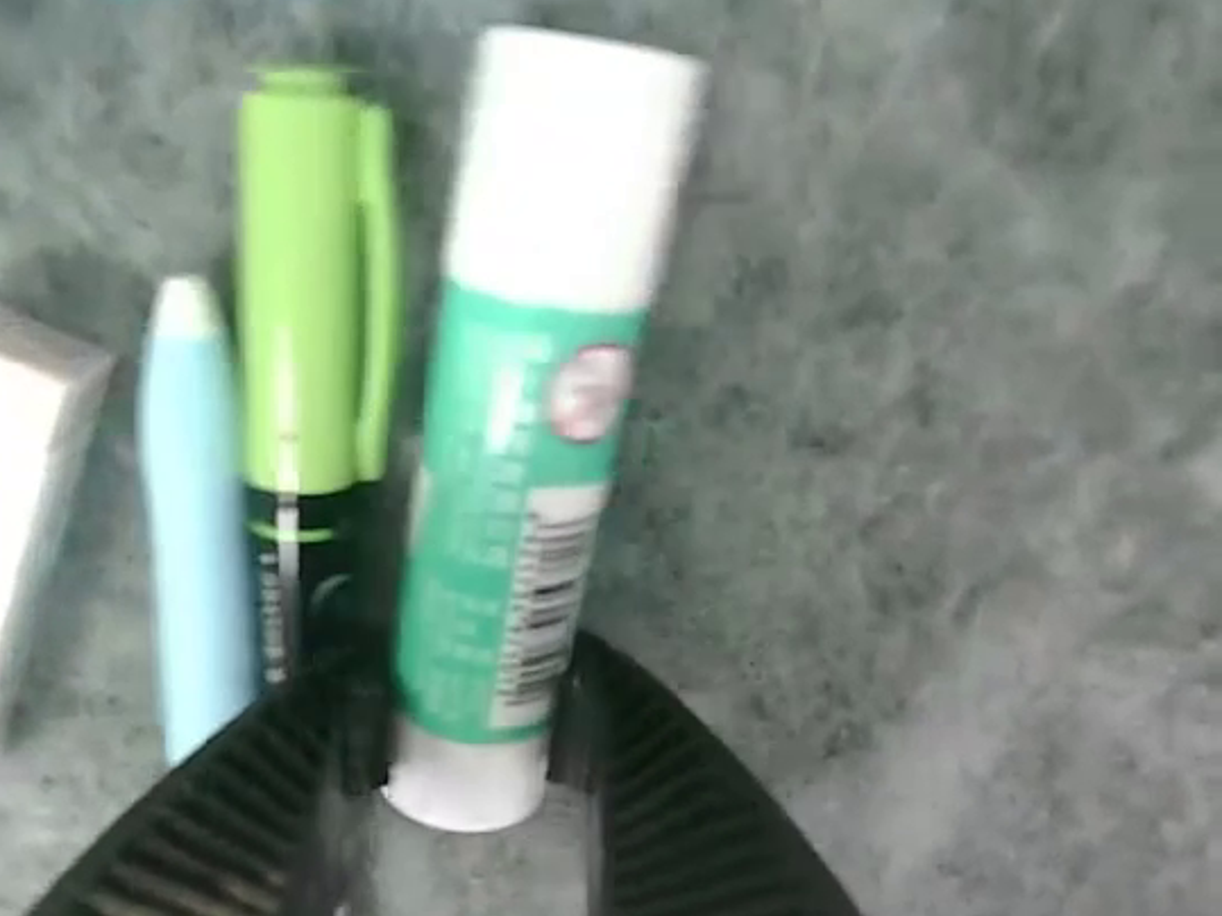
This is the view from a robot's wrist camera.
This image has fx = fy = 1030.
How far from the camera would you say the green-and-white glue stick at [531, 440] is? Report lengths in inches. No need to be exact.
4 in
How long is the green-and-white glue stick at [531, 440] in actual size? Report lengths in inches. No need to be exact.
3 in
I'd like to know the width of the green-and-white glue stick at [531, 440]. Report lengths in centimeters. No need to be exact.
2 cm
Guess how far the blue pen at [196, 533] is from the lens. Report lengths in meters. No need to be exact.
0.11 m
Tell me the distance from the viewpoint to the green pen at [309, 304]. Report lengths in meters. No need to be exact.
0.10 m
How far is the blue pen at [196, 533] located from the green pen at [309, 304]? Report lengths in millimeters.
28 mm
